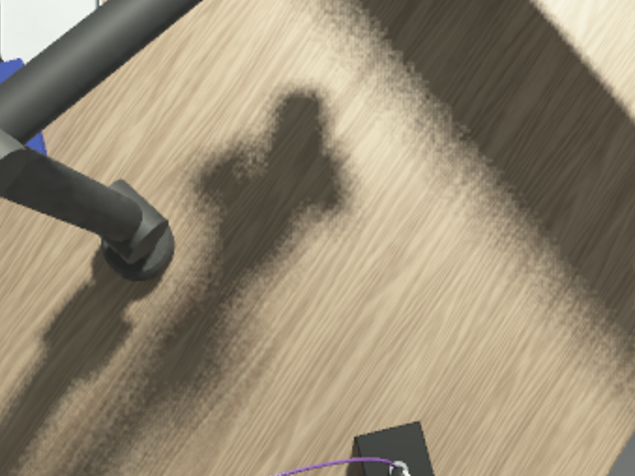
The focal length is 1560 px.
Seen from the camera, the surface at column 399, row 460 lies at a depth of 1.48 metres.
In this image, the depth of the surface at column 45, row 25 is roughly 1.73 metres.
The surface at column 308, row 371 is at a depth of 1.65 metres.
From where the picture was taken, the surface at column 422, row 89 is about 1.72 metres away.
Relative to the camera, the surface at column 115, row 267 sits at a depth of 1.64 metres.
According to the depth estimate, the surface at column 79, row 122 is 1.71 metres from the camera.
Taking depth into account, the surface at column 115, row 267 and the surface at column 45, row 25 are 0.30 metres apart.
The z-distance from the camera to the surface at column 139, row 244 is 1.54 metres.
